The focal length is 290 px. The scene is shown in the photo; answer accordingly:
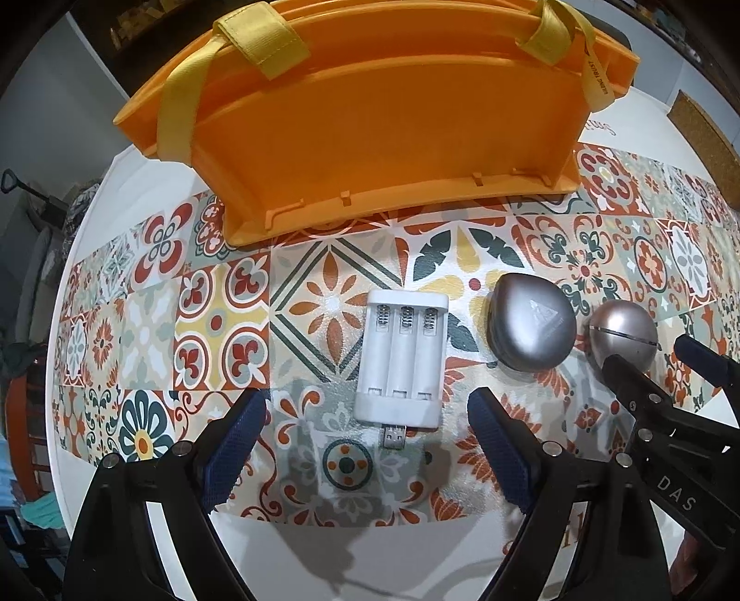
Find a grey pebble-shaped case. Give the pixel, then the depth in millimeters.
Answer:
(532, 327), 132 millimeters

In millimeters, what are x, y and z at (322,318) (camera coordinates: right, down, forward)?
(-28, 2, 179)

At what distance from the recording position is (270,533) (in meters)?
0.141

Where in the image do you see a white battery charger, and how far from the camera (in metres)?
(400, 361), 0.158 metres

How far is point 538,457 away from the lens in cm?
6.6

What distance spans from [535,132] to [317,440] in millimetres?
237

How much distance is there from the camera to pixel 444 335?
15.7 centimetres

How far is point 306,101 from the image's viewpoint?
0.333ft

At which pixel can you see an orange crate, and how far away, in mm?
[389,116], 120 mm

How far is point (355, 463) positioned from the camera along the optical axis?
0.493 ft

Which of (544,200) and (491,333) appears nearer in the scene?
(491,333)

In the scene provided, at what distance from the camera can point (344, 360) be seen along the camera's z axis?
0.170 meters

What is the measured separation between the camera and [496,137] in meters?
0.138

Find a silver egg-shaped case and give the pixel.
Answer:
(622, 333)

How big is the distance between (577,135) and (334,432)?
241 mm

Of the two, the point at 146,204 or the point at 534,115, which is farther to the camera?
the point at 146,204

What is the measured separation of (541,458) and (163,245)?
0.327m

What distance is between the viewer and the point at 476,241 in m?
0.180

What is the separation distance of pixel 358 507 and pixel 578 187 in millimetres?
280

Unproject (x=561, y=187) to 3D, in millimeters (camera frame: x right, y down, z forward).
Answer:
(150, -98, 166)

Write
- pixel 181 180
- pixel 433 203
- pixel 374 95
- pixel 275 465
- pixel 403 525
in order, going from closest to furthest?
1. pixel 374 95
2. pixel 403 525
3. pixel 275 465
4. pixel 433 203
5. pixel 181 180
